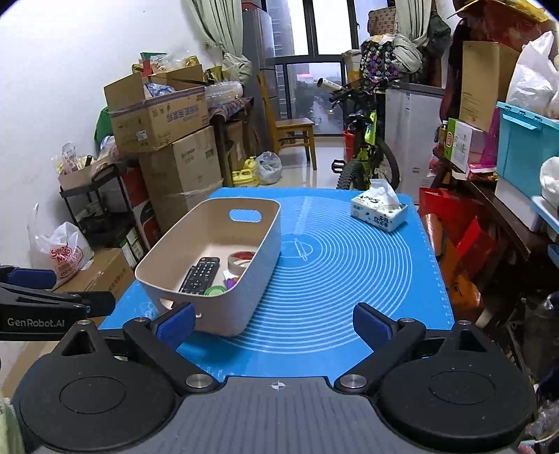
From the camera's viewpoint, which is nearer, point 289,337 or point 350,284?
point 289,337

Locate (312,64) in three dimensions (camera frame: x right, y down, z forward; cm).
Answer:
(40.8, -227.3, 268.0)

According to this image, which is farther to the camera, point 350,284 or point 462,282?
point 462,282

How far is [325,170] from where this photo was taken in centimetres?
231.3

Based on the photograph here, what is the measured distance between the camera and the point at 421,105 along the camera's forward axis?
1232mm

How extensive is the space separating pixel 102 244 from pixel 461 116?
191.9 cm

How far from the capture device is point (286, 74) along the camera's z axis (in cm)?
277.2

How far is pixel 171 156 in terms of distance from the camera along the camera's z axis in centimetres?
108.6

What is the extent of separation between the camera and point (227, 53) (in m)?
1.640

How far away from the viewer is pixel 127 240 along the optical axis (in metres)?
1.205

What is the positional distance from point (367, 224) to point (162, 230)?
3.744 feet

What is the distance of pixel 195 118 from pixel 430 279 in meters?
1.260

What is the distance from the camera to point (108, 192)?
3.799ft

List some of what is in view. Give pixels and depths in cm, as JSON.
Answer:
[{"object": "basket", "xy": [266, 241], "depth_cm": 44.6}, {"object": "remote", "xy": [201, 275], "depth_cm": 52.5}]

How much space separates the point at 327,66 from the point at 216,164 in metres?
2.364

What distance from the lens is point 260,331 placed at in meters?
0.427

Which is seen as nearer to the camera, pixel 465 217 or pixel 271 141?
pixel 465 217

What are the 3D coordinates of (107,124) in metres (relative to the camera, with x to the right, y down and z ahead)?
(-0.984, -0.697, 1.144)
